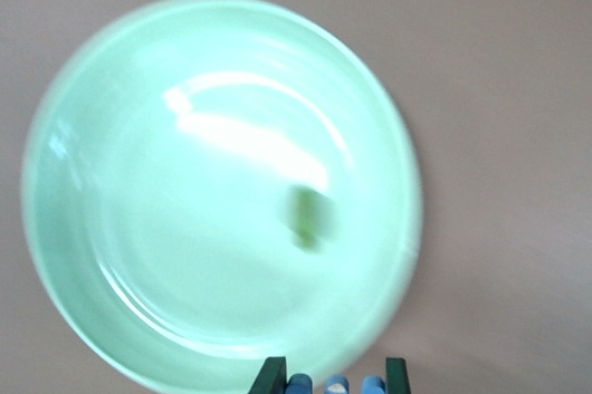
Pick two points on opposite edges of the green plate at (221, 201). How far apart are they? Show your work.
Actual size ≈ 20.2 cm
Edge pixels: (27, 237), (413, 154)
Apparent size = √((413 - 27)² + (237 - 154)²) = 395 px
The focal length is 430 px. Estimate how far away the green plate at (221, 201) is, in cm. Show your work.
Depth = focal length · actual size / apparent size = 430 · 20.2 / 395 = 22.0 cm
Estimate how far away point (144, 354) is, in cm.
23.0
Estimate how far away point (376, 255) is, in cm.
22.3
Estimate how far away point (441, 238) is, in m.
0.232
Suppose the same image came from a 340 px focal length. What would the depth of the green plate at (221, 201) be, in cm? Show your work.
Depth = focal length · actual size / apparent size = 340 · 20.2 / 395 = 17.4 cm
